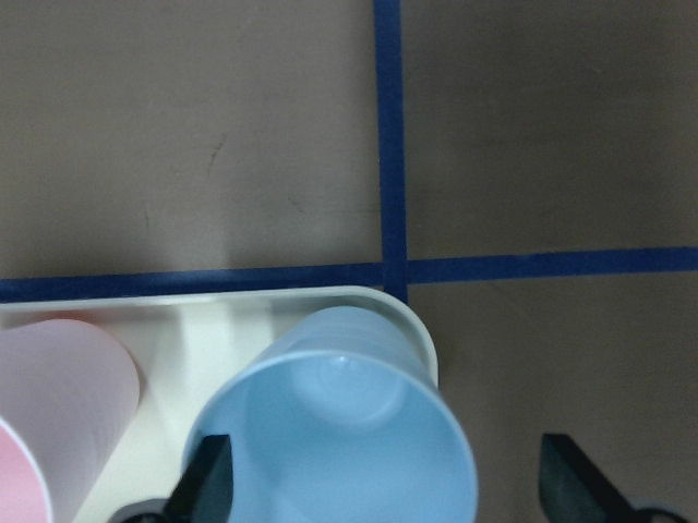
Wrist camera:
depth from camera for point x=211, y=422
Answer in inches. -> I'd estimate 6.0 in.
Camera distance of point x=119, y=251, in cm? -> Around 20.6 cm.
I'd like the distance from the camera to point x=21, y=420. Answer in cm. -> That's 13.7 cm.
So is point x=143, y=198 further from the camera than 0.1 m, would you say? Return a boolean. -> true
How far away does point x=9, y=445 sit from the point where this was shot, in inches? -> Estimated at 7.6 in.
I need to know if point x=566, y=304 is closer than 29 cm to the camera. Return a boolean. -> true
